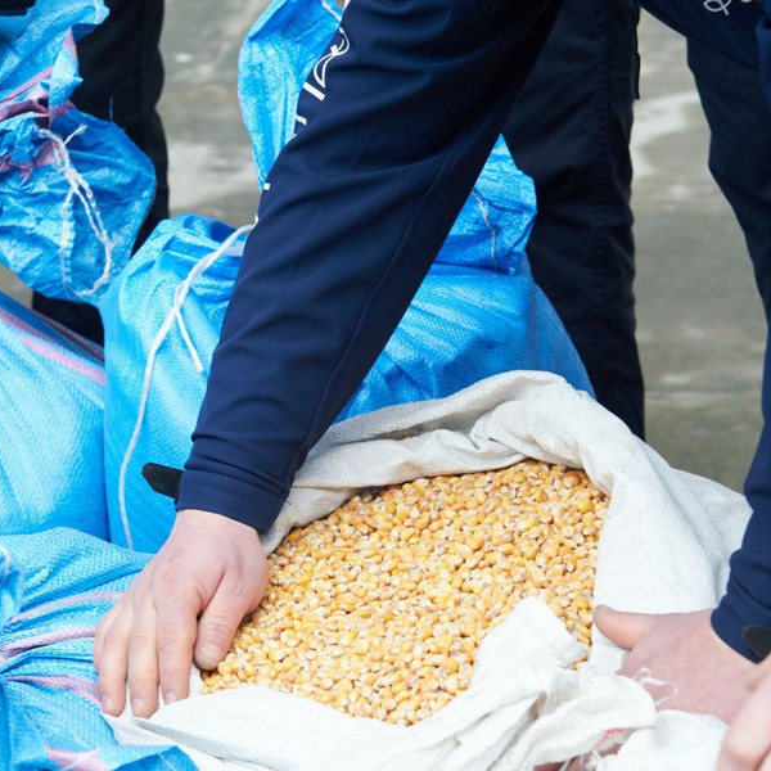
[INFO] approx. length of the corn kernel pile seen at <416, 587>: 1.0 ft
